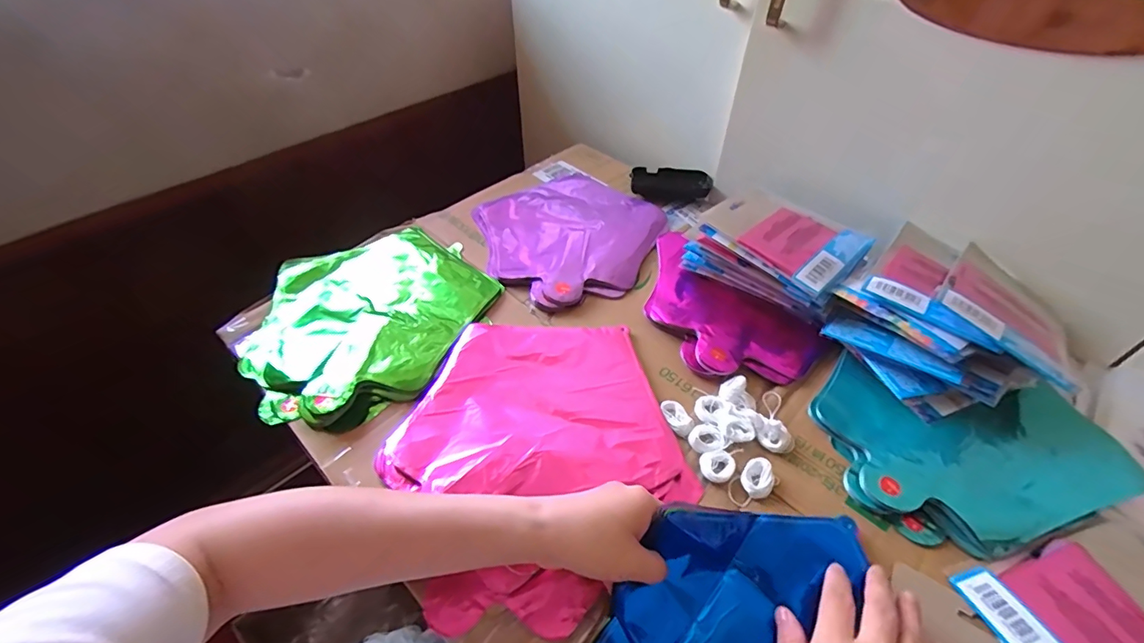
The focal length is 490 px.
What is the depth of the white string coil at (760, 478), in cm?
39.6
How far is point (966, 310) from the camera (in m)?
0.421
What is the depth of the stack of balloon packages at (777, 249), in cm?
54.0
